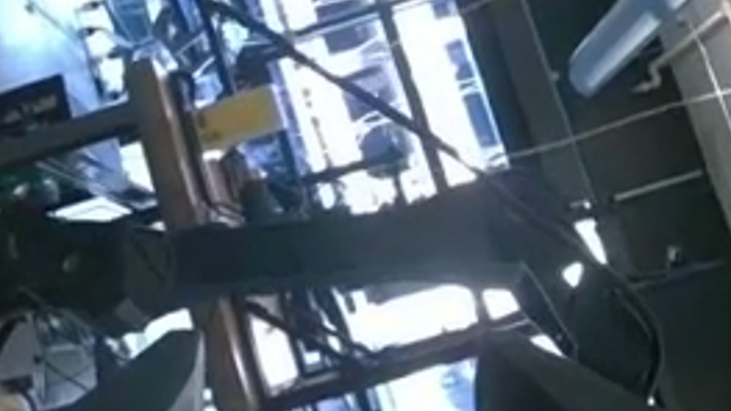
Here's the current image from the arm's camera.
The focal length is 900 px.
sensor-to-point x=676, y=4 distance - 318cm
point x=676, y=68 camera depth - 501cm
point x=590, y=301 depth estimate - 50cm
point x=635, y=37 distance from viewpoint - 360cm
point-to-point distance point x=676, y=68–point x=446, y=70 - 131cm
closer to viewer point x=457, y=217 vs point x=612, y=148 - point x=457, y=217
